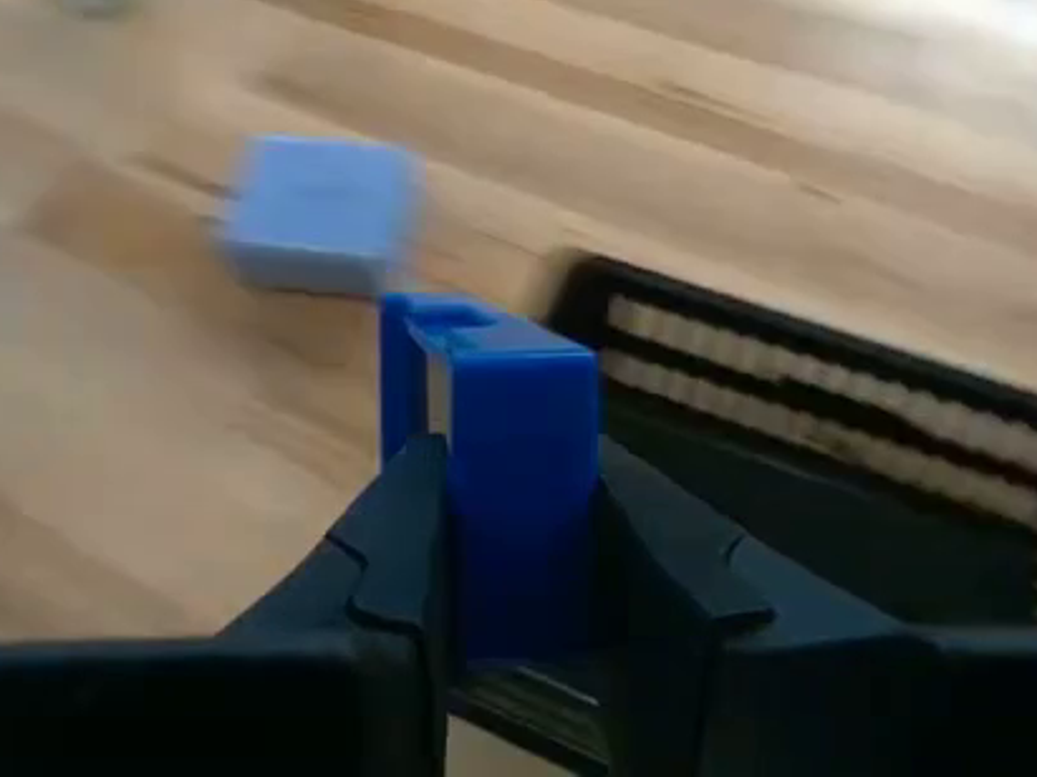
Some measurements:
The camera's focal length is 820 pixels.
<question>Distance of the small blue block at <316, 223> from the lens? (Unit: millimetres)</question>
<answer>254</answer>
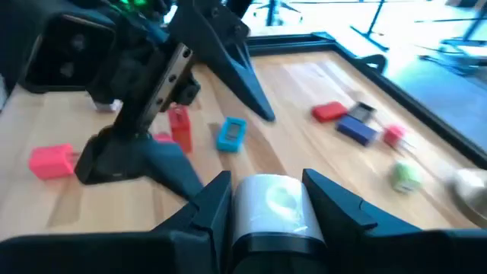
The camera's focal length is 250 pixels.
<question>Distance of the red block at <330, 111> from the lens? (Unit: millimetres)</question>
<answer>458</answer>
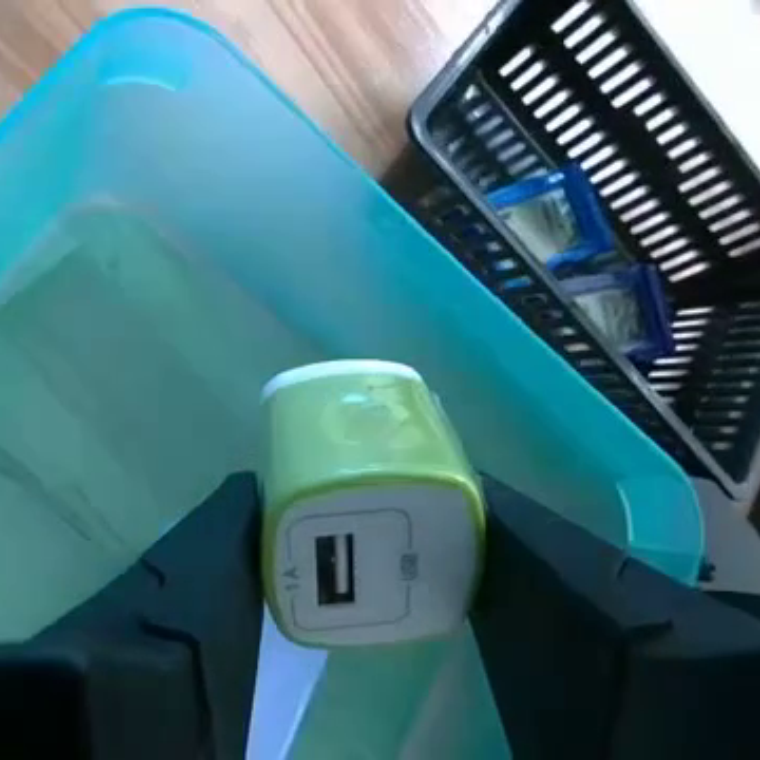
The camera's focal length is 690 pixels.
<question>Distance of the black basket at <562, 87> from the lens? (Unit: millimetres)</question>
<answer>246</answer>
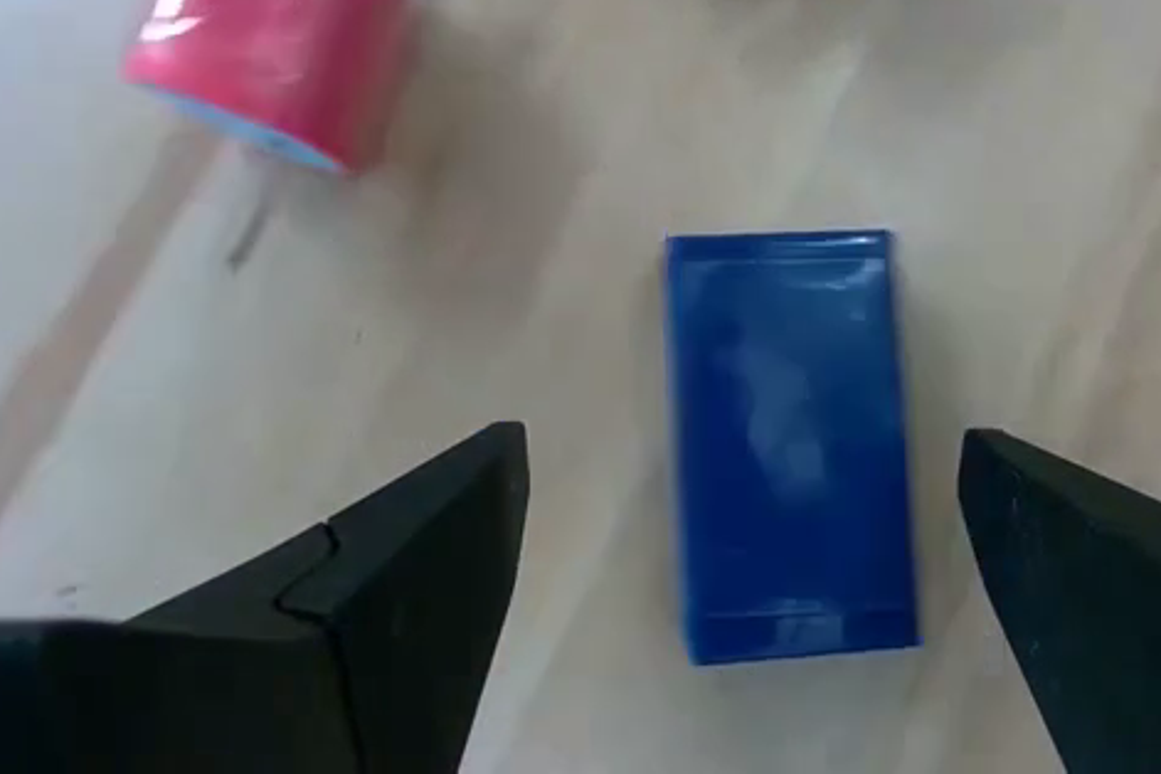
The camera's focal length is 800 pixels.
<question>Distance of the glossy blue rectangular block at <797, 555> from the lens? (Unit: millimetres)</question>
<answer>113</answer>
